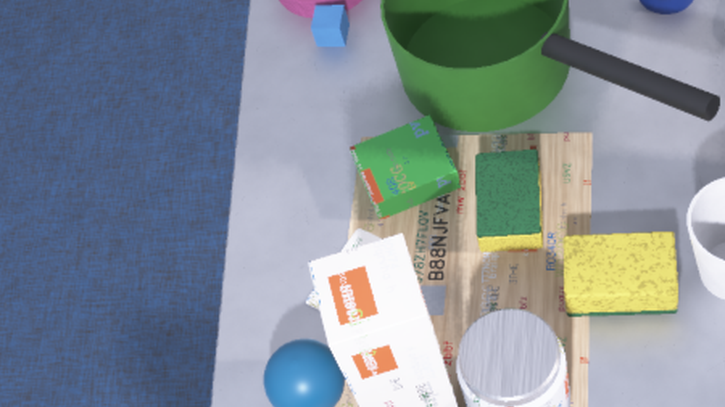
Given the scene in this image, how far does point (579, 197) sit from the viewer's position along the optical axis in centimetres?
109.4

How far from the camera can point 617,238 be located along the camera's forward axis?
102.3 centimetres

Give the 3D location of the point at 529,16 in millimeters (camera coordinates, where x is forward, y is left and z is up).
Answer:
(1210, -163, 182)

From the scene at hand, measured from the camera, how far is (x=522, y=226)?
105.3 cm

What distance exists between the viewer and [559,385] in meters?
0.920

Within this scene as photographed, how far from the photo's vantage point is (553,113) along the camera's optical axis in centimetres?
114.9

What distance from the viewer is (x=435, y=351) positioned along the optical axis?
852mm

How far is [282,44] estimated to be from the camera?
125.7 centimetres

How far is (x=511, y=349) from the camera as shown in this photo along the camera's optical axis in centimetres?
92.1

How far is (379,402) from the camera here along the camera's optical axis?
2.943 ft

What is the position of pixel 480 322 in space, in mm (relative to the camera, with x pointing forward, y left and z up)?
(938, -90, -91)
